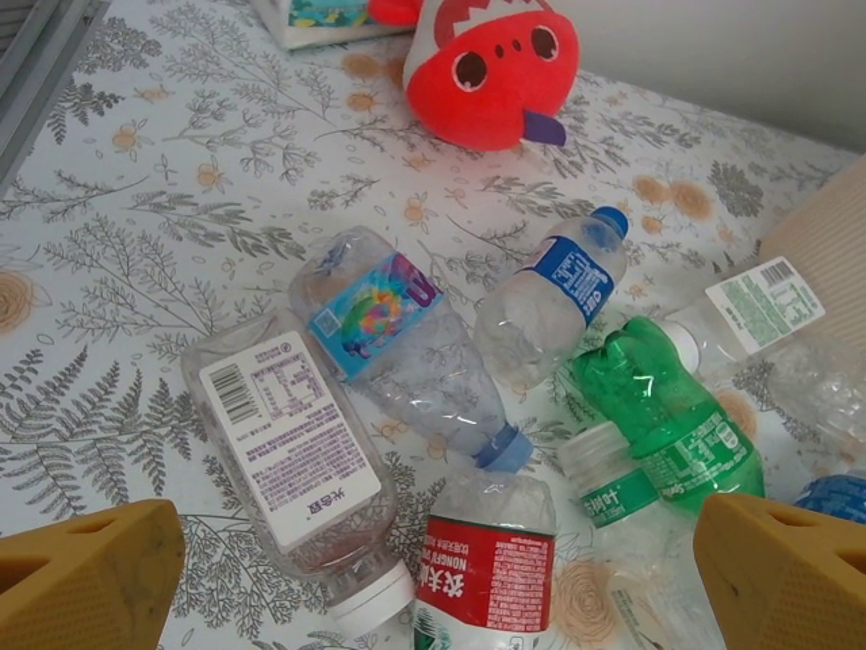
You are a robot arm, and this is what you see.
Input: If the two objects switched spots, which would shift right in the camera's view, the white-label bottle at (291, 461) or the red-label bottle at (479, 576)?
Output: the white-label bottle
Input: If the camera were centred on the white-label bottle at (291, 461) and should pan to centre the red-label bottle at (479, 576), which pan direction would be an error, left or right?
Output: left
